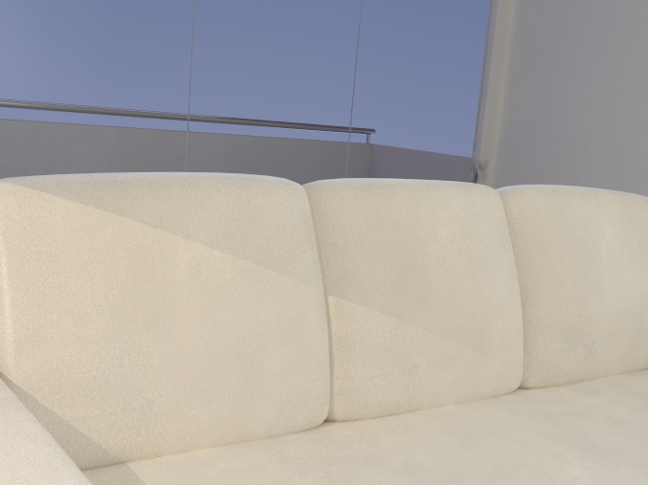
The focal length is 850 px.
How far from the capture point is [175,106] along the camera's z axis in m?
4.20

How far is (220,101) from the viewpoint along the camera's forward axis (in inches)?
171

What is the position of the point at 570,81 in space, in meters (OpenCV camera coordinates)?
(1.44, -0.94, 4.96)

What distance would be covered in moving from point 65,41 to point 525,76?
9.06 feet

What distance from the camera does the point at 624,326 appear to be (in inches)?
86.9

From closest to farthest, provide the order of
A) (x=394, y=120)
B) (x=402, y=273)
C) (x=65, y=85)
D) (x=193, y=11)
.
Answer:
1. (x=402, y=273)
2. (x=65, y=85)
3. (x=193, y=11)
4. (x=394, y=120)

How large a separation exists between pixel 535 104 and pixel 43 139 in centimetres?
288

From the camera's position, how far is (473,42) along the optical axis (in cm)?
523

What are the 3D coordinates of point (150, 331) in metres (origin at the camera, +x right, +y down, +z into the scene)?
(-0.30, 0.15, 1.46)

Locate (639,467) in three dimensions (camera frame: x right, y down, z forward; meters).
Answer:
(0.61, 0.43, 1.59)

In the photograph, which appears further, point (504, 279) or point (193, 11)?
point (193, 11)

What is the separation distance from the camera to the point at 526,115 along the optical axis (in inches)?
206

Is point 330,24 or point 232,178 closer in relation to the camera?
point 232,178

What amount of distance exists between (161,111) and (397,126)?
149 cm

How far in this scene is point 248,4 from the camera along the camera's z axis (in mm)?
4331

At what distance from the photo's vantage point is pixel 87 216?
145 cm

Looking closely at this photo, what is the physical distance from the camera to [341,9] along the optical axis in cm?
465

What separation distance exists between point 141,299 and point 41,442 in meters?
0.45

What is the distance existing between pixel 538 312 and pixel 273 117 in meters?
2.73

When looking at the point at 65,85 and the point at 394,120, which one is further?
the point at 394,120

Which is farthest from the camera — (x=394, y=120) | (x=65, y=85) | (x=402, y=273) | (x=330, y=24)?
(x=394, y=120)

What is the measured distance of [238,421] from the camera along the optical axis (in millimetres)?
1548

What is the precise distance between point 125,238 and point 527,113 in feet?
13.6
